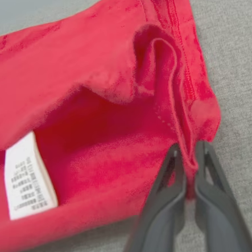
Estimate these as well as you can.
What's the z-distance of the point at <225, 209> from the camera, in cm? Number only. 6.9
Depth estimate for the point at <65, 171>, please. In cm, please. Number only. 15.7
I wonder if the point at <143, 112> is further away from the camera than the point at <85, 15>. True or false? false
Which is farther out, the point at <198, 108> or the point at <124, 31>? point at <124, 31>
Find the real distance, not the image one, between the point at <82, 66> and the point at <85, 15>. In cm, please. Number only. 7.6
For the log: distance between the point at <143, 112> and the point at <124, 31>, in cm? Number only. 9.9
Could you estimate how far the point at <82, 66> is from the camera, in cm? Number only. 21.5
